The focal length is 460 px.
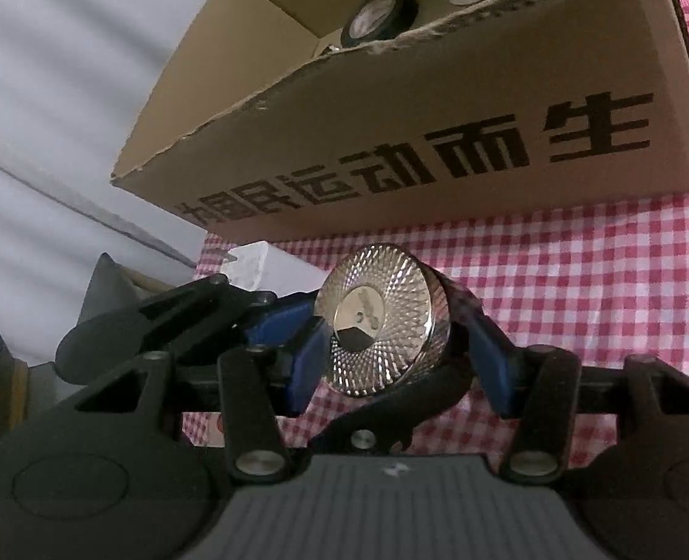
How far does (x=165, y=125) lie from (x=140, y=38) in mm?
1087

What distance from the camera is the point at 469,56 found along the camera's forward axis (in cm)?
11.2

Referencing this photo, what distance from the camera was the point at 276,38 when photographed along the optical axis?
1.204 ft

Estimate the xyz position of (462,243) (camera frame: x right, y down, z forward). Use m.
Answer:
(0.058, -0.018, 0.223)

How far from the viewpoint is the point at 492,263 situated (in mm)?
208

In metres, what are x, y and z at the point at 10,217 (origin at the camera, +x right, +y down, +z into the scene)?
(-0.831, -0.122, 0.916)

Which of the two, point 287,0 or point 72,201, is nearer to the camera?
point 287,0

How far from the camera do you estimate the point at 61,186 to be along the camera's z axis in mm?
1002

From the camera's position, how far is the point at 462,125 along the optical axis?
0.146m

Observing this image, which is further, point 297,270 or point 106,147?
point 106,147

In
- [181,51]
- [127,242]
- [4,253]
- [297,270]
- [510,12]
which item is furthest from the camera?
[127,242]

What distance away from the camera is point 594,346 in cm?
16.1

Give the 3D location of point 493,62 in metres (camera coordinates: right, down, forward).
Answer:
(0.040, -0.060, 0.112)

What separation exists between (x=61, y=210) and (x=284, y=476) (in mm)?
1202

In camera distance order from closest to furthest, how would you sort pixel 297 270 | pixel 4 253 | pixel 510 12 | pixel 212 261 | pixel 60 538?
pixel 60 538
pixel 510 12
pixel 297 270
pixel 212 261
pixel 4 253

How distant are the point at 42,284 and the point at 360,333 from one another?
3.773ft

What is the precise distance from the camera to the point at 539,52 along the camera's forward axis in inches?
4.06

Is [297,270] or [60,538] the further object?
[297,270]

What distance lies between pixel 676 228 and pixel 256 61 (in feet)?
1.107

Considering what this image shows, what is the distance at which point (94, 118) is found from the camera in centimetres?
106.1

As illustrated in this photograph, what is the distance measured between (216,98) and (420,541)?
0.350 m

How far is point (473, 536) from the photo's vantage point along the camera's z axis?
0.150 feet

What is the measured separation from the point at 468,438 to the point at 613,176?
122 millimetres
